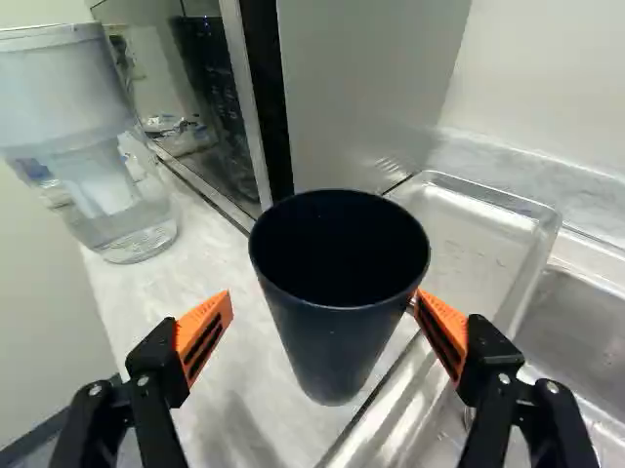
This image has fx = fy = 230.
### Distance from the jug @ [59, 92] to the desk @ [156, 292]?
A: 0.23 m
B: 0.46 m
A

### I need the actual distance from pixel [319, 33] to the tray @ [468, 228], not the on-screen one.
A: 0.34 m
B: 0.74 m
A

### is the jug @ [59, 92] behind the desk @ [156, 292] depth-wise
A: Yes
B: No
B

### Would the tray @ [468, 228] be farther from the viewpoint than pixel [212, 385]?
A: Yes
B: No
A

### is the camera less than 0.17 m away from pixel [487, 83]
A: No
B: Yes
A

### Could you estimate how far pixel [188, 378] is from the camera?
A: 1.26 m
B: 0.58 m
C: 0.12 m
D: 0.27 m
C

